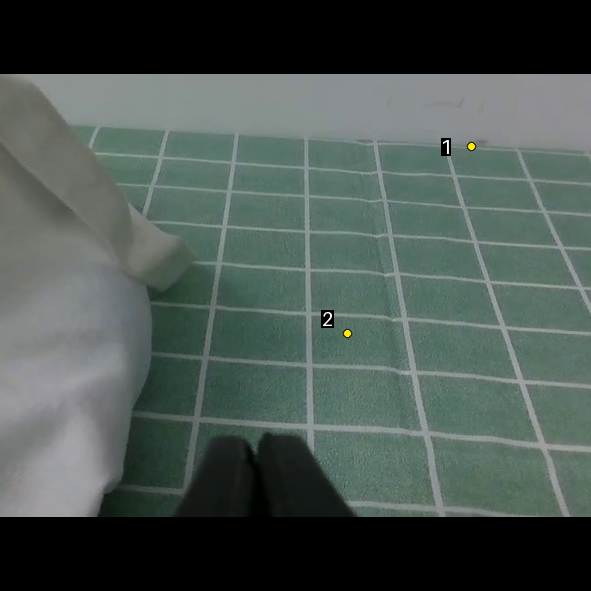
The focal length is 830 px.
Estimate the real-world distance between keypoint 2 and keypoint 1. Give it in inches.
9.3
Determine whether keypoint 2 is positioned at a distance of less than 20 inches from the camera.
yes
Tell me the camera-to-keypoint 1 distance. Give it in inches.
22.6
